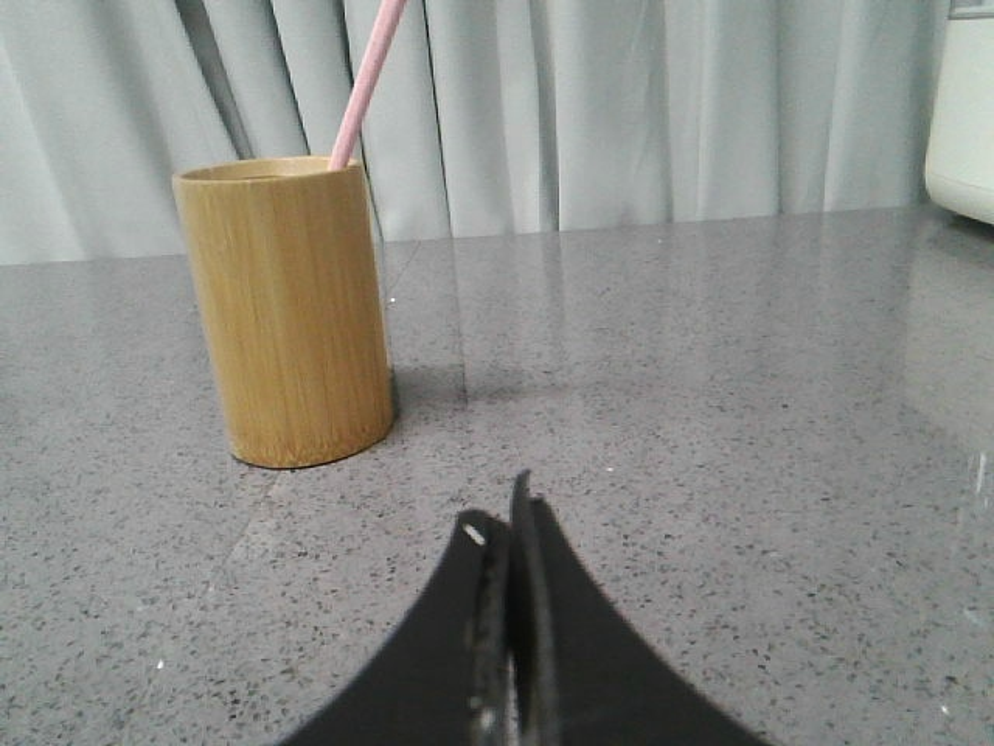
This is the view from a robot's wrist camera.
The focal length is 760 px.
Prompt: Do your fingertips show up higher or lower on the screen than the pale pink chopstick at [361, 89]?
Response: Lower.

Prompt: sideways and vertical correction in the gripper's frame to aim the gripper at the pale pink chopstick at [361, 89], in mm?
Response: Left 58 mm, up 62 mm.

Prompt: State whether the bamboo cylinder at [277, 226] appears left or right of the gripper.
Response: Left.

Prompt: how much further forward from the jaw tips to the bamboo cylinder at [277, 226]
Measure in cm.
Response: ~21.2 cm.

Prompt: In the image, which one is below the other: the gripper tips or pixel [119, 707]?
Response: Pixel [119, 707].

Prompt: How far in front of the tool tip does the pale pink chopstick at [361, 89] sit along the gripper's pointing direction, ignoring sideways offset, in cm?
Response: ~23.2 cm.

